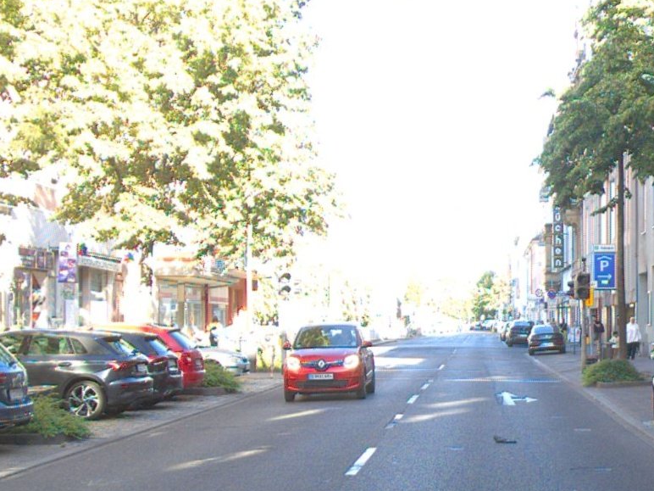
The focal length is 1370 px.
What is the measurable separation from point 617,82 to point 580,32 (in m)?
2.61

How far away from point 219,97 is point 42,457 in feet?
45.2

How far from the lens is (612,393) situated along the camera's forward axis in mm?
28003

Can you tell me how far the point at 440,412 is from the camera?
75.7 feet

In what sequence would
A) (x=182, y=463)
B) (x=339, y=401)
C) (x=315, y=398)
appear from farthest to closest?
1. (x=315, y=398)
2. (x=339, y=401)
3. (x=182, y=463)

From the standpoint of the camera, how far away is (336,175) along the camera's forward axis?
5671cm

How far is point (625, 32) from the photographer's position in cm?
3233

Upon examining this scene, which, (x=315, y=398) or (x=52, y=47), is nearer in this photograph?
(x=52, y=47)

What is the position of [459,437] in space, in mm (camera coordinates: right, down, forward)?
(1757, 2430, 18144)

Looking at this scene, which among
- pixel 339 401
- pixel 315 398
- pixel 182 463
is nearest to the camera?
pixel 182 463

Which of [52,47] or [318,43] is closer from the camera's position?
[52,47]

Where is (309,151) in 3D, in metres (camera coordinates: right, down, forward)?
(-0.66, -3.64, 56.81)

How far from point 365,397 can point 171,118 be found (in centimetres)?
712

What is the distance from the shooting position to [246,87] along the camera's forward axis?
29429 mm

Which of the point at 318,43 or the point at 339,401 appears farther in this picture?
the point at 318,43

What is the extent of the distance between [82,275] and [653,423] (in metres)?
27.5

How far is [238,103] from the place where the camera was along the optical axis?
29.1 m

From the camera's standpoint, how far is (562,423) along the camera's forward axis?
2070 cm

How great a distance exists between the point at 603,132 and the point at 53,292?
17.3 metres

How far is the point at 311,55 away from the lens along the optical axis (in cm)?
2878

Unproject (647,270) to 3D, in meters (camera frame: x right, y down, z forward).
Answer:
(12.89, 0.95, 54.25)

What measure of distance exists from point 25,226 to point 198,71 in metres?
11.5

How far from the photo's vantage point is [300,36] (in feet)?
103
